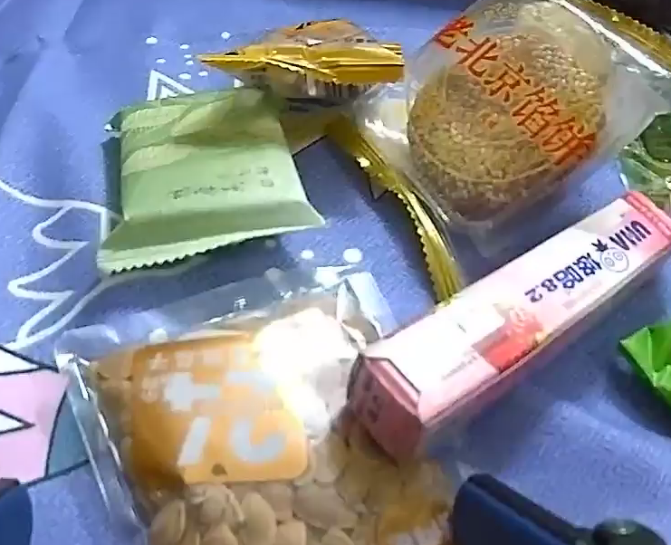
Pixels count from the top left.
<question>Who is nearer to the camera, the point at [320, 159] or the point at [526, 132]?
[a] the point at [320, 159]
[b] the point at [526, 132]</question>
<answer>[b] the point at [526, 132]</answer>
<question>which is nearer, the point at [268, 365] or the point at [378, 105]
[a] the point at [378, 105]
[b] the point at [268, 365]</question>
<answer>[b] the point at [268, 365]</answer>
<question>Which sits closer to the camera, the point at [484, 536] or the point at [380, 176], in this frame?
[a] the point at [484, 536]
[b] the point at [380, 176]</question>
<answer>[a] the point at [484, 536]</answer>
